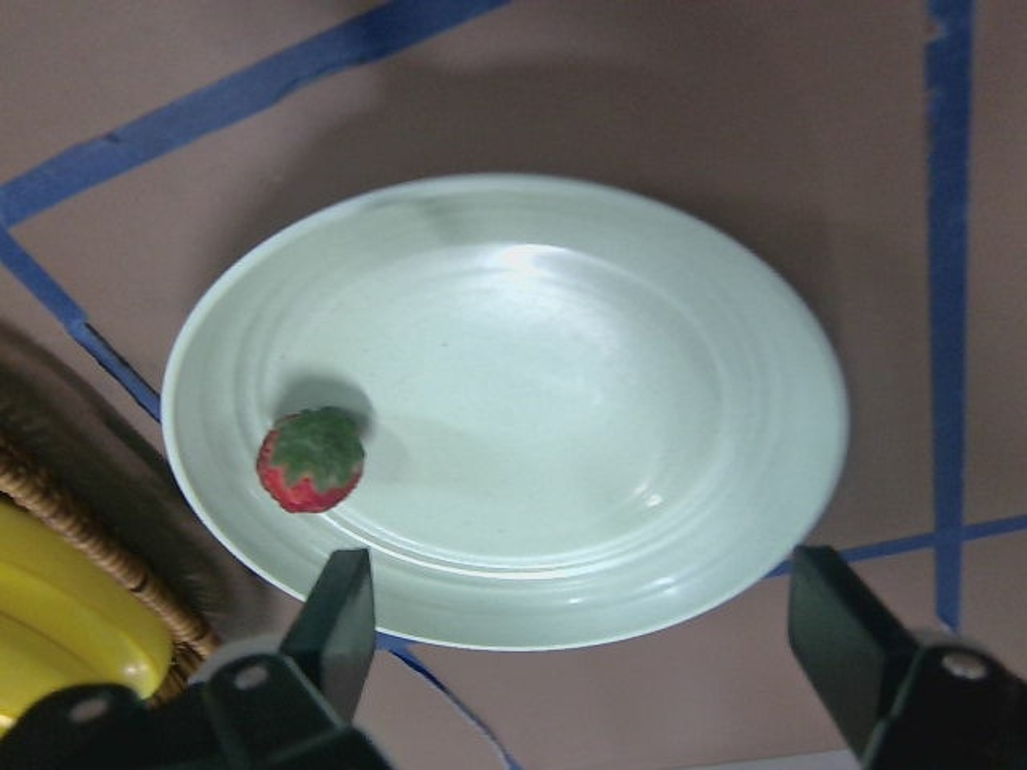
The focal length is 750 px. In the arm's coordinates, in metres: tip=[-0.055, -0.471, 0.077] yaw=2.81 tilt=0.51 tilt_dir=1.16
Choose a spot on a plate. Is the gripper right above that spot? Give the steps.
Plate: pixel (597, 400)
Going straight down, the gripper lands at: (578, 350)
Error right in the image ≈ 0.006 m
Error up in the image ≈ -0.020 m
Image right, in the arm's axes = (cos(yaw), sin(yaw)) = (cos(2.81), sin(2.81)) = (-0.946, 0.326)
Image up, in the arm's axes = (-sin(yaw), cos(yaw)) = (-0.326, -0.946)
Move = error right × image right + error up × image up = 0.006 × (-0.946, 0.326) + (-0.020) × (-0.326, -0.946) = (0.001, 0.021) m
Target = tip + move = (-0.055, -0.471) + (0.001, 0.021) = (-0.054, -0.450) m
Length of the move = √(0.001² + 0.021²) = 0.021 m
Lined up (within 0.02 m)? 0.021 ≥ 0.02, so no
